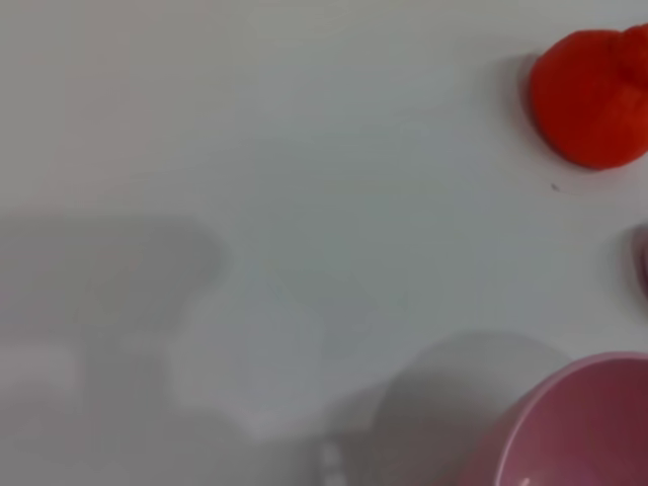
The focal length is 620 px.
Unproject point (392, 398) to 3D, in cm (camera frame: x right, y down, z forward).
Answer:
(3.2, 6.5, 26.1)

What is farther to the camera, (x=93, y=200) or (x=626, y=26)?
(x=626, y=26)

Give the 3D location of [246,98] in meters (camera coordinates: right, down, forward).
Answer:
(-0.035, -0.072, 0.302)

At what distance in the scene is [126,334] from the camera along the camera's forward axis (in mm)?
239

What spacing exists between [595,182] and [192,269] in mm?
234

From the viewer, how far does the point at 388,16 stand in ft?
1.169

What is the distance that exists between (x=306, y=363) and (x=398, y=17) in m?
0.214

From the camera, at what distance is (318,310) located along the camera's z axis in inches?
10.52

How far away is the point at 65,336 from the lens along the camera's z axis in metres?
0.233

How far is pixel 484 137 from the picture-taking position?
340 mm

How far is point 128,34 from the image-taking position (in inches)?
11.72

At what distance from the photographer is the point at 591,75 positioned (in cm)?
33.1

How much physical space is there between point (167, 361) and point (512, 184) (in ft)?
0.665

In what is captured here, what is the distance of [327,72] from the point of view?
32.5 cm

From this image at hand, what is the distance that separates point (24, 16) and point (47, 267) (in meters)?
0.125

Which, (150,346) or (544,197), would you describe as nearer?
(150,346)

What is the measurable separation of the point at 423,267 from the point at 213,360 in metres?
0.110

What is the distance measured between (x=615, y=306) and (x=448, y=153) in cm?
11.6

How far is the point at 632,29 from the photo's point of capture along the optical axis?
1.055 ft

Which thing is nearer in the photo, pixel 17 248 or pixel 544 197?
pixel 17 248

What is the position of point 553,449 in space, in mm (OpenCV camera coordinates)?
(95, 82, 252)
